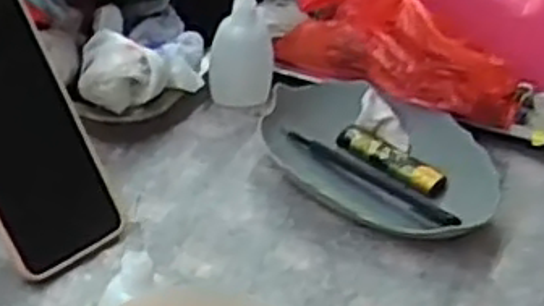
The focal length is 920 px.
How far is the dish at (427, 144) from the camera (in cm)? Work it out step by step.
Edges: (262, 116), (498, 207)
Actual size ≈ 16.7 cm
Size in pixels = √((498 - 262)² + (207 - 116)²) = 253 px
Depth = focal length × actual size / size in pixels = 920 × 16.7 / 253 = 60.7 cm
